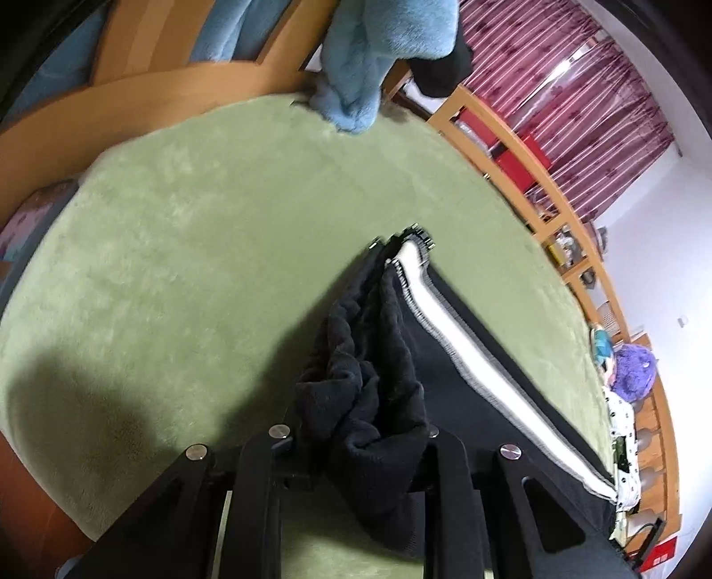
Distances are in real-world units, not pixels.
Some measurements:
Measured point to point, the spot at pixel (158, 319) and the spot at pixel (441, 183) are 61 centimetres apart.
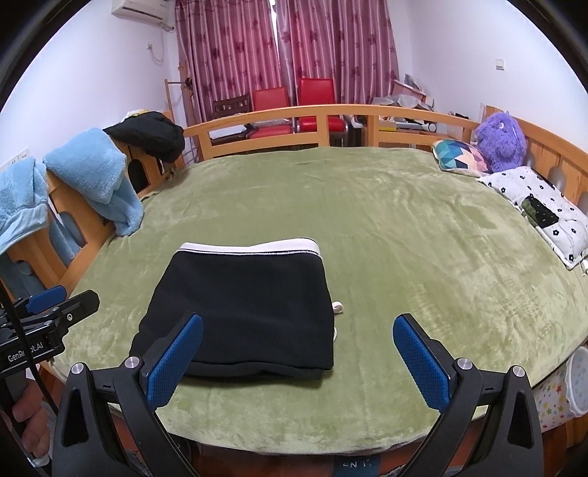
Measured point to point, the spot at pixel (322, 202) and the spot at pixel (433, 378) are 66 centimetres apart.
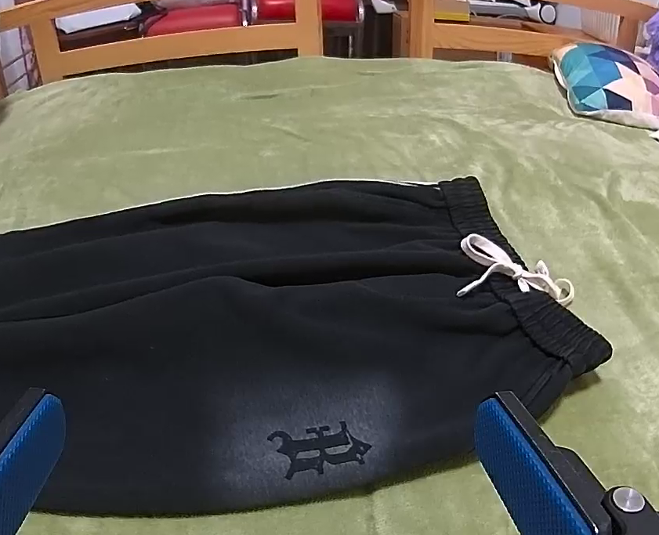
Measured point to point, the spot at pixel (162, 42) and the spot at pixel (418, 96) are 61 centimetres apart.
